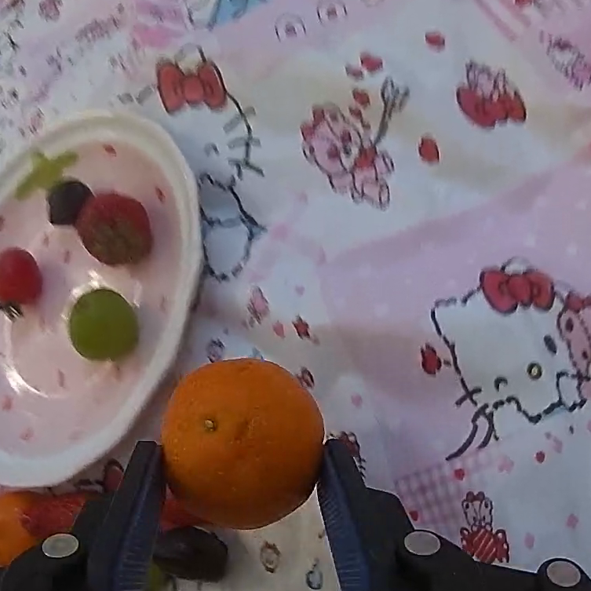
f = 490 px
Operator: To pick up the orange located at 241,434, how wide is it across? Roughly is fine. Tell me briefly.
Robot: roughly 4cm
